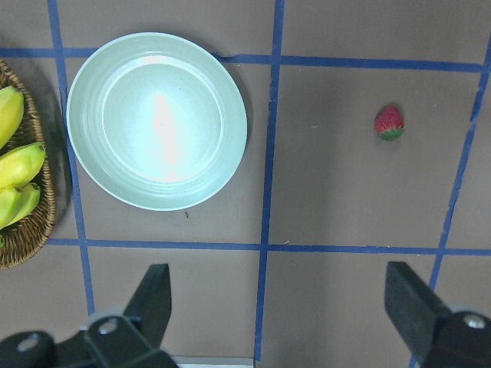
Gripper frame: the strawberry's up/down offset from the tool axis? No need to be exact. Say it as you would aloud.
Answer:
up by fifty-four millimetres
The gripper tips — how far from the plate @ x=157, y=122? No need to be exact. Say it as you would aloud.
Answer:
two hundred ninety-nine millimetres
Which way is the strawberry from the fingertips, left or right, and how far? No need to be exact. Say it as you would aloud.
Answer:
right by one hundred thirty-five millimetres
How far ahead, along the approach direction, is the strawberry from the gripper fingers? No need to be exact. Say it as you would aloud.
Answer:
two hundred fifty-seven millimetres
